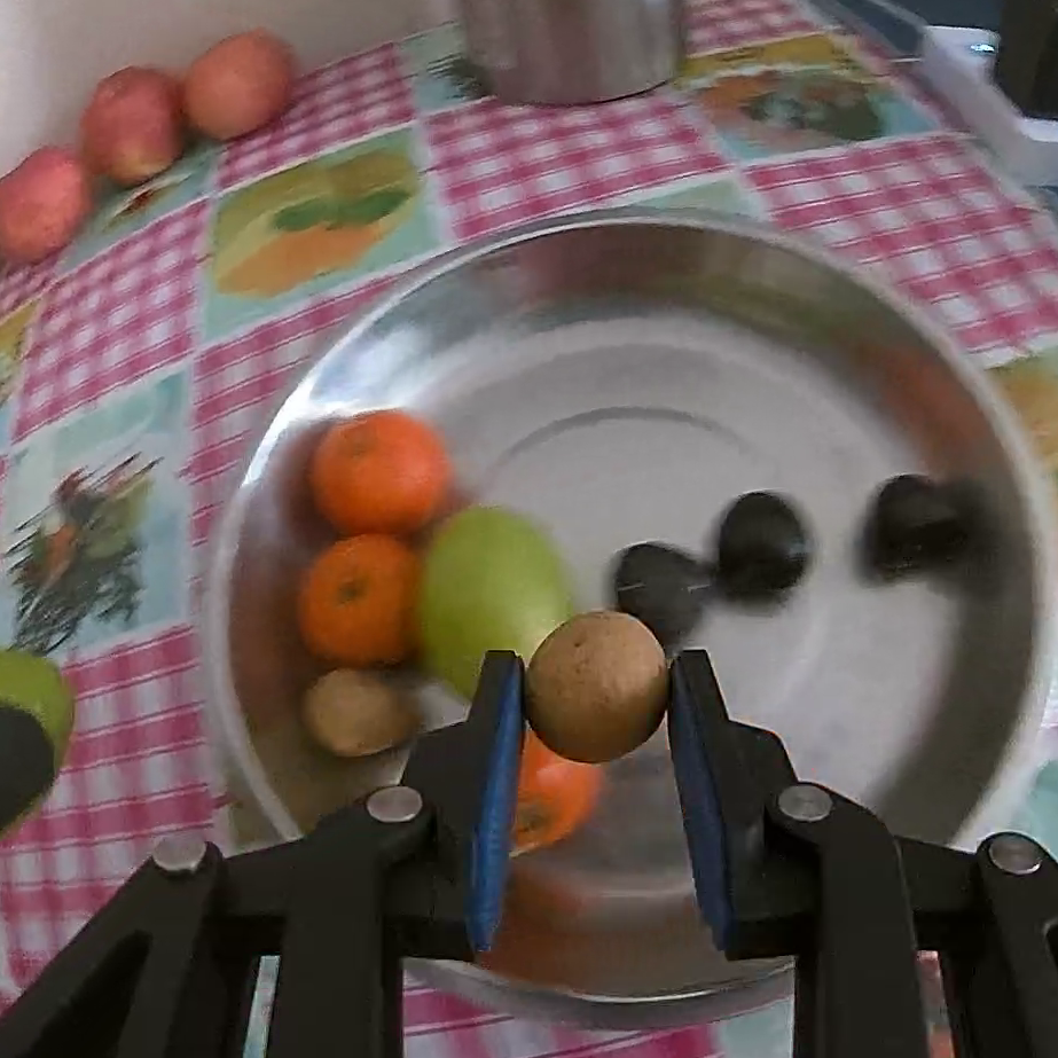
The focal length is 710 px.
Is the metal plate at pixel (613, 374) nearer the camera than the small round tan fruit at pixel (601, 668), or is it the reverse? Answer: The nearer one is the small round tan fruit.
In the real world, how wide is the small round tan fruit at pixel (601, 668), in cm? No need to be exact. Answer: Somewhere near 2 centimetres.
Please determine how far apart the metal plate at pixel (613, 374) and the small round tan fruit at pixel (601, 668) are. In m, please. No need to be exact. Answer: Just about 0.14 metres.
